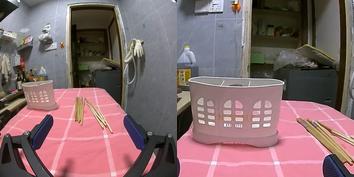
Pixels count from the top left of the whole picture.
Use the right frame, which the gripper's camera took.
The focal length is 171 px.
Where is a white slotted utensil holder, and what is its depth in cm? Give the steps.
Position in the image: (236, 112)
Edges: (192, 110), (279, 113)
Size in the image = sqrt((279 - 192)^2 + (113 - 110)^2) = 87 px
Real size ≈ 17.6 cm
Distance from the camera = focal length * real size / size in the image = 171 * 17.6 / 87 = 34.6 cm
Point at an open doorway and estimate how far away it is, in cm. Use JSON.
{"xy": [293, 31], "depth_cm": 213.4}
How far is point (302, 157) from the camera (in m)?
0.295
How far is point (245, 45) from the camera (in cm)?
95.3
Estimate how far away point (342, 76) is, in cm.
107.8
